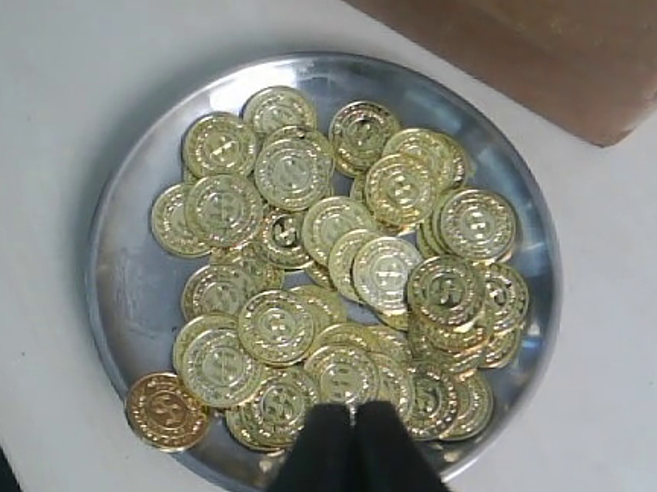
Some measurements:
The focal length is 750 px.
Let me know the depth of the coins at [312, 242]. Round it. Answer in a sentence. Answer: The coins at [312, 242] sit about 33 centimetres away.
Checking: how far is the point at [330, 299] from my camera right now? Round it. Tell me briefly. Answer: Somewhere near 33 centimetres.
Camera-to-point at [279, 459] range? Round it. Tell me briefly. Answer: Roughly 30 centimetres from the viewpoint.
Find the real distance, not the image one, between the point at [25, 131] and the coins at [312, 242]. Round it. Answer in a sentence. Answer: My estimate is 14 centimetres.
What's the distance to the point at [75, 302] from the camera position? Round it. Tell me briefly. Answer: About 32 centimetres.
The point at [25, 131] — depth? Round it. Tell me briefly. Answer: Roughly 34 centimetres.
